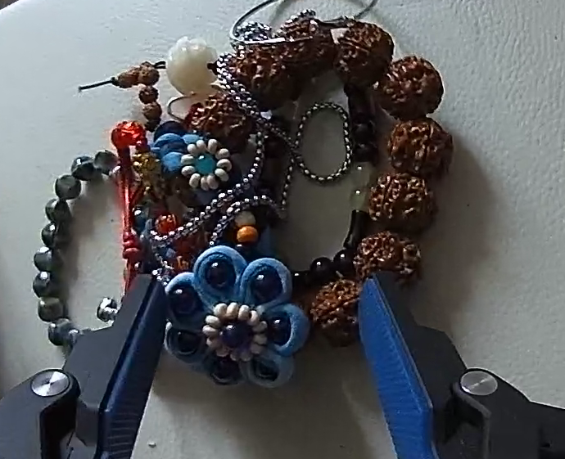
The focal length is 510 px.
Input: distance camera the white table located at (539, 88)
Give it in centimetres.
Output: 13.9
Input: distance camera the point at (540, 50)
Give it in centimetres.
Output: 14.1
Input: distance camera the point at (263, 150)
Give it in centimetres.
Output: 14.3
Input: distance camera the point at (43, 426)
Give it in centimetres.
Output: 6.9
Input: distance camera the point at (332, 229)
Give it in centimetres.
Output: 15.0
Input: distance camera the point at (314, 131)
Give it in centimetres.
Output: 15.8
